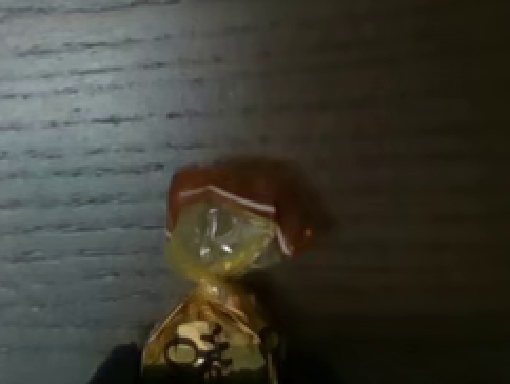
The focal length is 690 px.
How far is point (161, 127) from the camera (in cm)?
9.5
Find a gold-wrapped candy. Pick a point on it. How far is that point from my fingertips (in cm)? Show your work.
Where the fingertips would meet: pixel (230, 352), depth ≈ 9.9 cm
Gold-wrapped candy: pixel (239, 224), depth ≈ 8.5 cm
Forward = object depth - fingertip depth = 8.5 - 9.9 = -1.4 cm
Right of the fingertips ≈ 0.1 cm
Down from the fingertips ≈ -2.0 cm
Distance = √(forward² + right² + down²) = √((-1.4)² + 0.1² + (-2.0)²) = 2.4 cm
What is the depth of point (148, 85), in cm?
9.5
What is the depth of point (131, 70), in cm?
9.5
